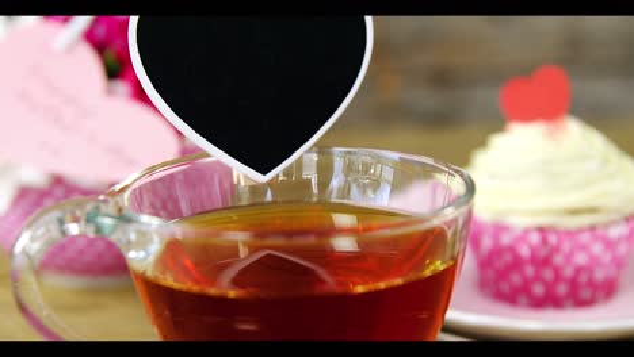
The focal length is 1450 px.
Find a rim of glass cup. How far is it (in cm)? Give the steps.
Location: (329, 233)
Endpoints: (102, 195), (473, 195)
Size in the image = 473 - 102 = 371 px
Real size ~ 8.9 cm
Distance = focal length * real size / size in the image = 1450 * 8.9 / 371 = 34.8 cm
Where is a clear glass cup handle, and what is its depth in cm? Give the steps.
Location: (52, 234)
Endpoints: (19, 308), (110, 199)
Size in the image = sqrt((110 - 19)**2 + (308 - 199)**2) = 142 px
Real size ~ 3.5 cm
Distance = focal length * real size / size in the image = 1450 * 3.5 / 142 = 35.7 cm
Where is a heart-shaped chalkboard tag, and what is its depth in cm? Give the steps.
Location: (251, 81)
Endpoints: (137, 73), (359, 84)
Size in the image = sqrt((359 - 137)**2 + (84 - 73)**2) = 222 px
Real size ~ 5.6 cm
Distance = focal length * real size / size in the image = 1450 * 5.6 / 222 = 36.6 cm
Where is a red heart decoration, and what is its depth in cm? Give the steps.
Location: (537, 96)
Endpoints: (500, 107), (569, 85)
Size in the image = sqrt((569 - 500)**2 + (107 - 85)**2) = 72 px
Real size ~ 3.2 cm
Distance = focal length * real size / size in the image = 1450 * 3.2 / 72 = 64.4 cm
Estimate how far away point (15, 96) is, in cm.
53.4
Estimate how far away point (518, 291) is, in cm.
61.8
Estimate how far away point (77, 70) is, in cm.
52.8
